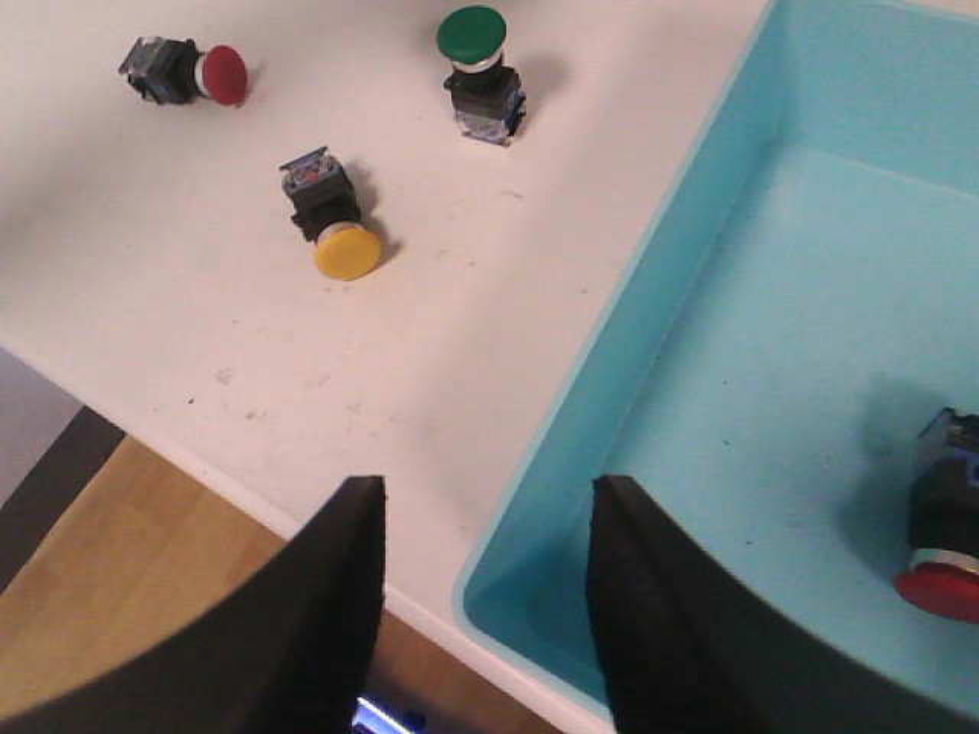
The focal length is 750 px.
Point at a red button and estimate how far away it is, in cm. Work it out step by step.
Position in the image: (222, 69)
Edge pixels: (224, 46), (224, 104)
Size in the image = 104 - 46 = 58 px
Real size ≈ 3.7 cm
Depth = focal length · real size / size in the image = 750 · 3.7 / 58 = 47.8 cm
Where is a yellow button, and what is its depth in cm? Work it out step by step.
Position in the image: (348, 253)
Edge pixels: (315, 265), (379, 243)
Size in the image = √((379 - 315)² + (265 - 243)²) = 68 px
Real size ≈ 3.8 cm
Depth = focal length · real size / size in the image = 750 · 3.8 / 68 = 41.9 cm
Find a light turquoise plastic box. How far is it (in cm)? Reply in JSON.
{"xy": [787, 329], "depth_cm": 37.5}
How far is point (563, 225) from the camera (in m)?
0.434
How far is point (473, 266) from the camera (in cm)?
43.2
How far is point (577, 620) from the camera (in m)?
0.335
